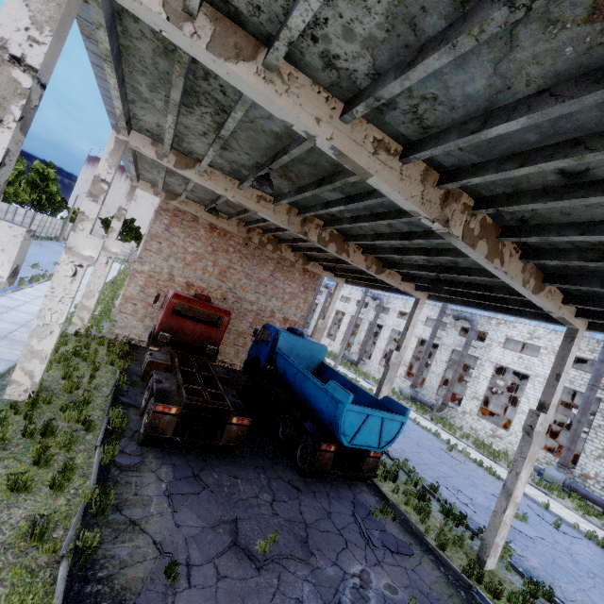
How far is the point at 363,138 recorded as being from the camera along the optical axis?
15.5 feet

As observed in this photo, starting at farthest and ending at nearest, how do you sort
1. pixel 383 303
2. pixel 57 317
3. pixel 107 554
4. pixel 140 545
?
pixel 383 303
pixel 57 317
pixel 140 545
pixel 107 554

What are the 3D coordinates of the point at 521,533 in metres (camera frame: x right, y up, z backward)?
(8.74, -9.23, -12.03)

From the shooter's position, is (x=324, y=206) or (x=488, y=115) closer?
(x=488, y=115)

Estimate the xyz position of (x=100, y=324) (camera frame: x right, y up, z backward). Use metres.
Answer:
(-11.54, -1.27, -17.30)

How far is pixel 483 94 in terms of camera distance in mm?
3605

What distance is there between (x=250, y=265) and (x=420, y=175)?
14.0 meters

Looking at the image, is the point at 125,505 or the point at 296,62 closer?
the point at 296,62

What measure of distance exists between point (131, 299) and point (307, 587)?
1453 centimetres

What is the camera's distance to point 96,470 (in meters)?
6.68

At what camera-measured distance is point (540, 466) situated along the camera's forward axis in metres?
22.7

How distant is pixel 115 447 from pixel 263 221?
10276 mm

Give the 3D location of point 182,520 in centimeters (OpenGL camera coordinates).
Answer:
(-255, -467, -645)

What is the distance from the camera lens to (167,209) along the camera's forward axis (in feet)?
52.1

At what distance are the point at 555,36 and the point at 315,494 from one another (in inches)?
421

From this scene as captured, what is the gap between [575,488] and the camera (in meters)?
19.9

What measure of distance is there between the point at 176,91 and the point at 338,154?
9.95 ft

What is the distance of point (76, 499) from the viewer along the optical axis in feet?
19.6

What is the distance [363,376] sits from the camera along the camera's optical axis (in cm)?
3566

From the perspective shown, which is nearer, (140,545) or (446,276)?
(140,545)

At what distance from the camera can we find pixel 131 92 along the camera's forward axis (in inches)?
247

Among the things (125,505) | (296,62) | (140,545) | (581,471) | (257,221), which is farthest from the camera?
(581,471)

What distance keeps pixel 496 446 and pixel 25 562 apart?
30466 millimetres
